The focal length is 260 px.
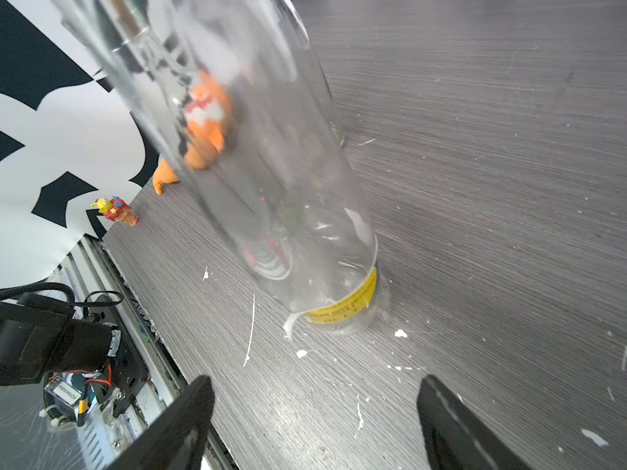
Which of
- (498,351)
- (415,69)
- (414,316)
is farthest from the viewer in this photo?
(415,69)

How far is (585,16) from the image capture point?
0.307 metres

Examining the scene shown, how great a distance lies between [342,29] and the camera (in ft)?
1.716

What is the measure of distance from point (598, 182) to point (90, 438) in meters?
0.624

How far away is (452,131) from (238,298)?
1.080ft

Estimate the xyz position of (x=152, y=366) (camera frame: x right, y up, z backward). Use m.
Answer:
(-0.212, -0.162, -0.352)

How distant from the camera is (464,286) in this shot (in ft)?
0.787

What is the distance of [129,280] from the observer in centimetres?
46.0

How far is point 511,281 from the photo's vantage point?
22.6 cm

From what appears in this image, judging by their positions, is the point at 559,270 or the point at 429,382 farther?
the point at 559,270

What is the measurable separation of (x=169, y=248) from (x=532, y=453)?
19.51 inches

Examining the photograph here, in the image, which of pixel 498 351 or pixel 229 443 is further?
pixel 229 443

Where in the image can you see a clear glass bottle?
(283, 162)

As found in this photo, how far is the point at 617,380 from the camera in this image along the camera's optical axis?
0.176 m

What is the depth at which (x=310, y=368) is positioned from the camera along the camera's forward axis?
0.267m

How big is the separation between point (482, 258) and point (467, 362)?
8.9 centimetres

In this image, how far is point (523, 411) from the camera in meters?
0.189

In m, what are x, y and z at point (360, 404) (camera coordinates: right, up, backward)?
(0.043, -0.142, -0.235)
